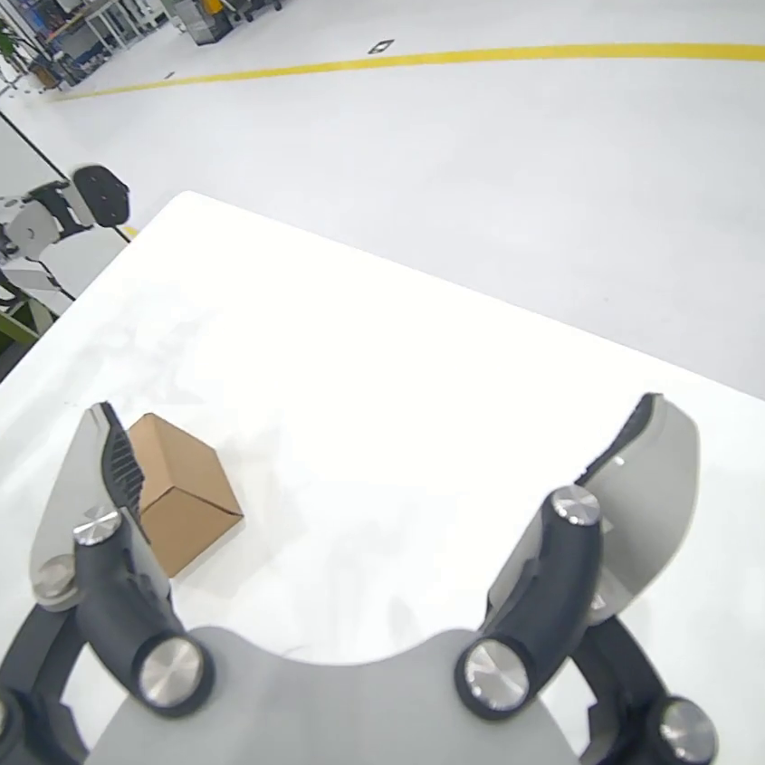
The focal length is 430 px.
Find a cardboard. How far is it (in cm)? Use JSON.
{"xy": [189, 504], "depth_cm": 30.9}
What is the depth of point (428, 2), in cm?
232.3
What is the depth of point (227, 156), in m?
2.219
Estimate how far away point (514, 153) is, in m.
1.380
